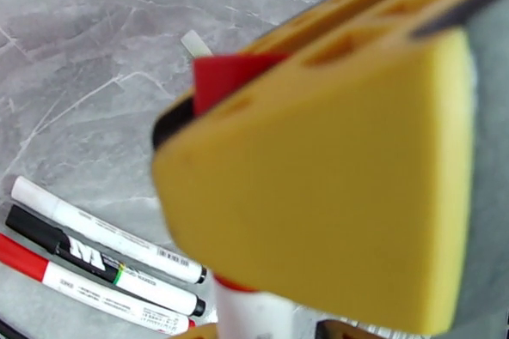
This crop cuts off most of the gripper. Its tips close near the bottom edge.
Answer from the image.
Q: fingers to the pen near (254, 338) how far
[m]
A: 0.028 m
